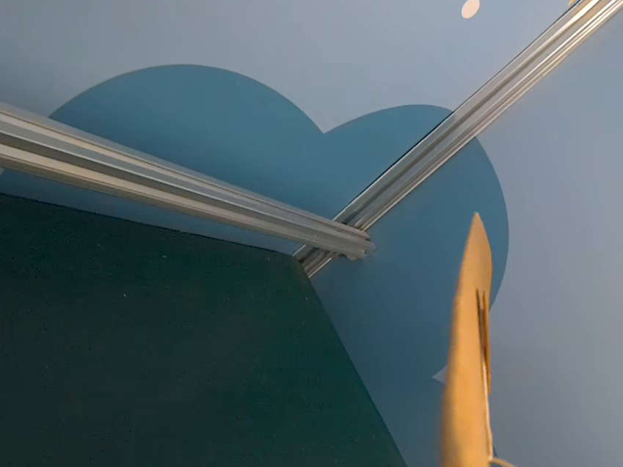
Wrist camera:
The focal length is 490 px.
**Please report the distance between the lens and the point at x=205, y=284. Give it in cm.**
58.0 cm

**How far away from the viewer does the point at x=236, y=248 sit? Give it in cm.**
66.9 cm

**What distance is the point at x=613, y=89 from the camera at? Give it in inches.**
22.8 in

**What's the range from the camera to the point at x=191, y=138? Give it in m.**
0.536 m

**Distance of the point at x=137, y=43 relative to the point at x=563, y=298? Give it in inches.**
20.4 in

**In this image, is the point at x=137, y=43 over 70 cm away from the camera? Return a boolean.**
false

